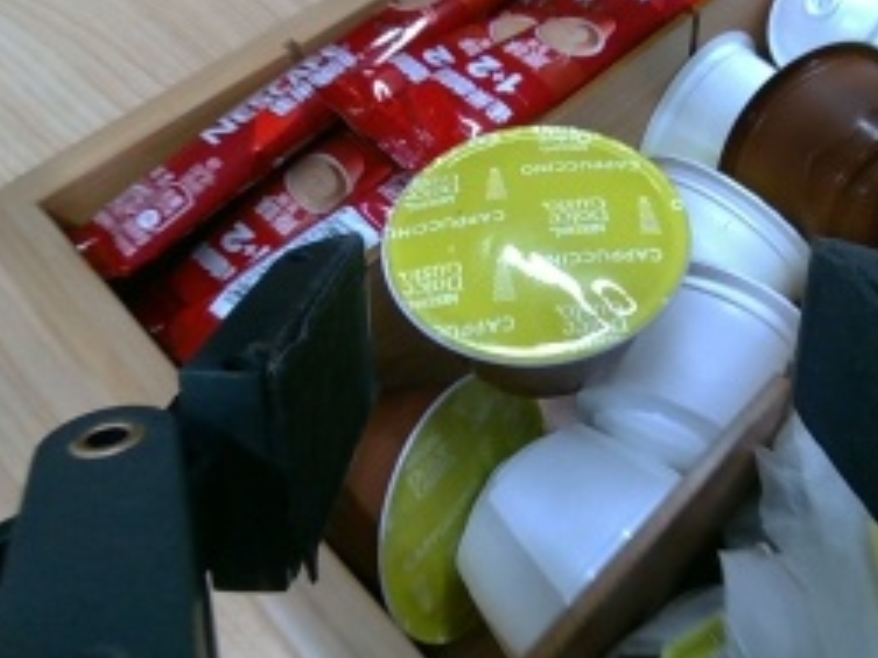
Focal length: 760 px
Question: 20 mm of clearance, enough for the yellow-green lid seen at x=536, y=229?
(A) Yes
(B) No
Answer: B

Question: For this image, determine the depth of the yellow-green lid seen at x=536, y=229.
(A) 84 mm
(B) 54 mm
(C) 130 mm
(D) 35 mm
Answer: C

